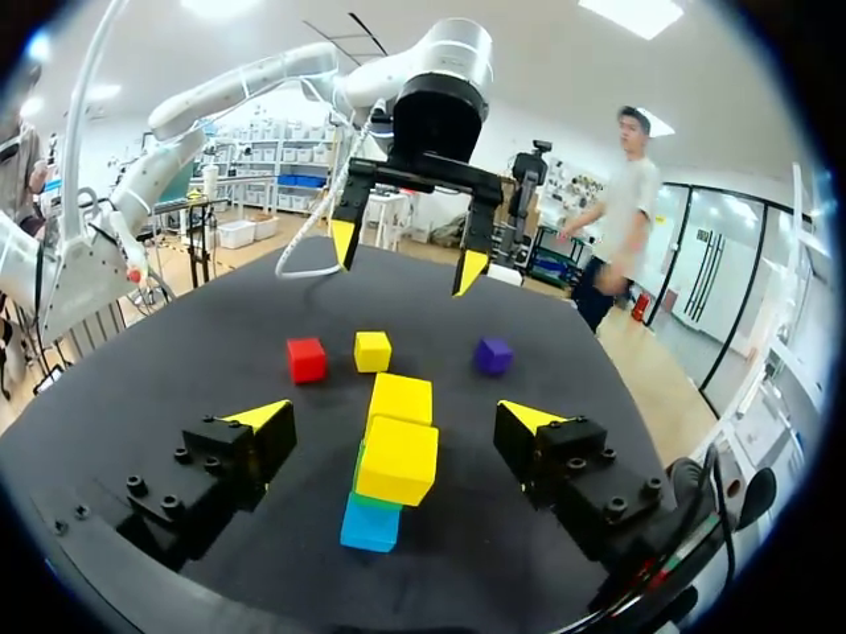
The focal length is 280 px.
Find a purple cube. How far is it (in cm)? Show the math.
Pixel: (495, 355)
Edge pixels: (486, 374), (500, 339)
Size in pixels = √((500 - 486)² + (374 - 339)²) = 38 px
Real size ≈ 4.4 cm
Depth = focal length × real size / size in pixels = 280 × 4.4 / 38 = 32.4 cm
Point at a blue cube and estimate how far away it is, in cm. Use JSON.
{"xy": [372, 527], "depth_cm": 11.5}
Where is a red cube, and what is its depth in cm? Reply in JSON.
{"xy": [307, 357], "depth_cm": 23.4}
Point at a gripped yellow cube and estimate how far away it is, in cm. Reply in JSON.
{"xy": [401, 396], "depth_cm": 13.6}
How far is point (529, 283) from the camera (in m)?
3.42
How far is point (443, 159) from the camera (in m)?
0.21
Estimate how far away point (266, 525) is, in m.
0.12
